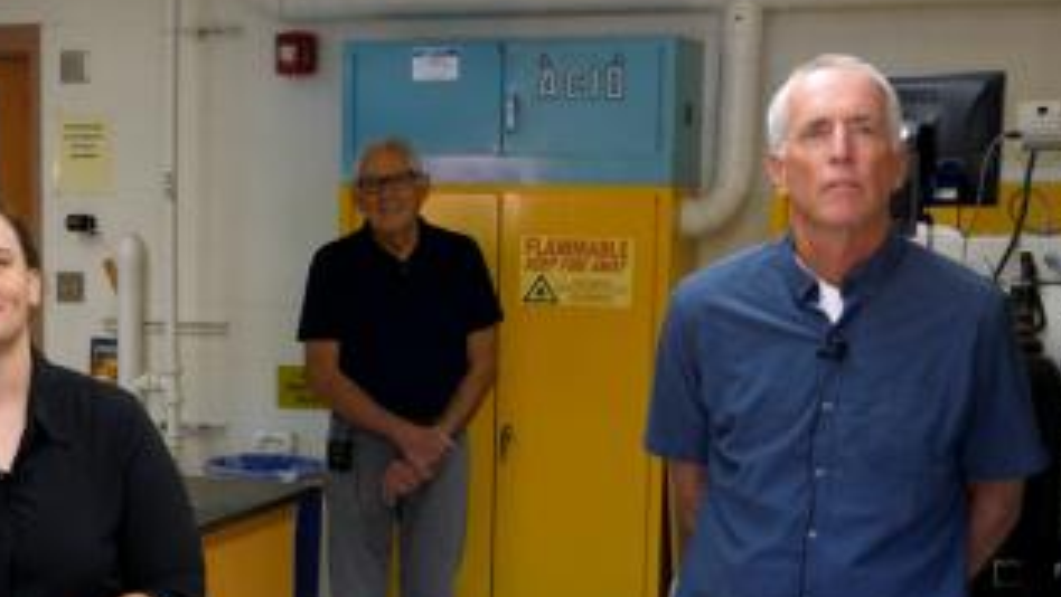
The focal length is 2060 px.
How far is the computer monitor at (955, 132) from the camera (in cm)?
416.0
